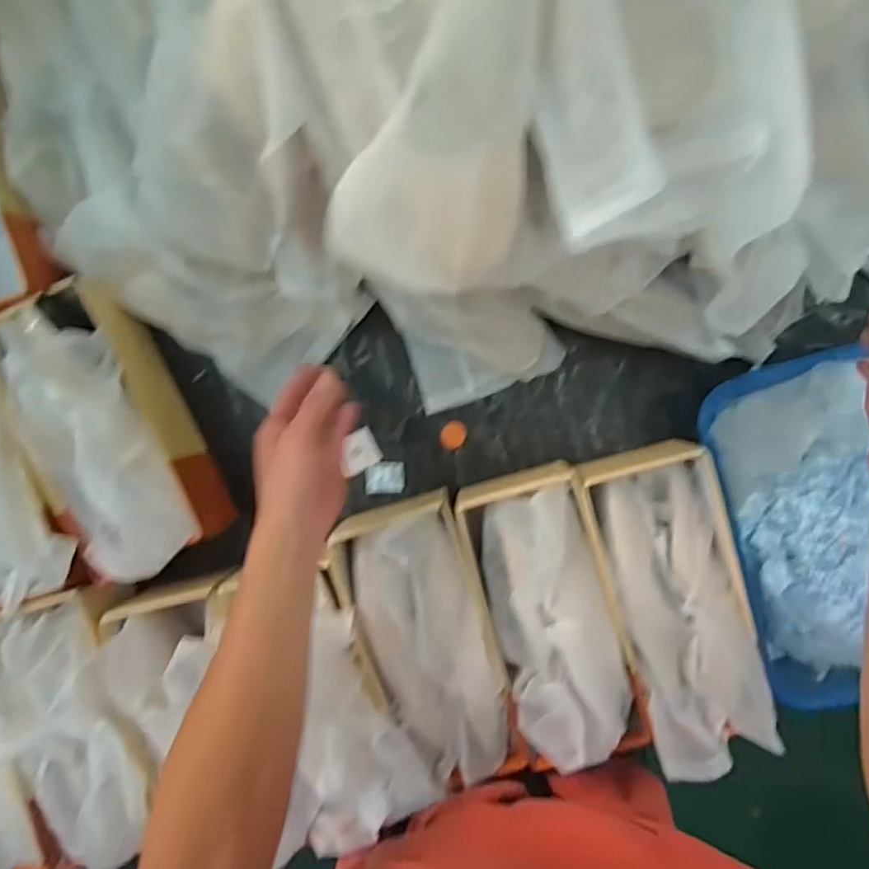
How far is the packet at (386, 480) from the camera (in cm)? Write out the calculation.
Edges: (364, 477), (405, 477)
Physical size: about 4.6 cm
Size in pixels = 405 - 364 = 41 px
Focal length: about 590 px
Distance from the camera = focal length * physical size / size in pixels = 590 * 4.6 / 41 = 66.2 cm
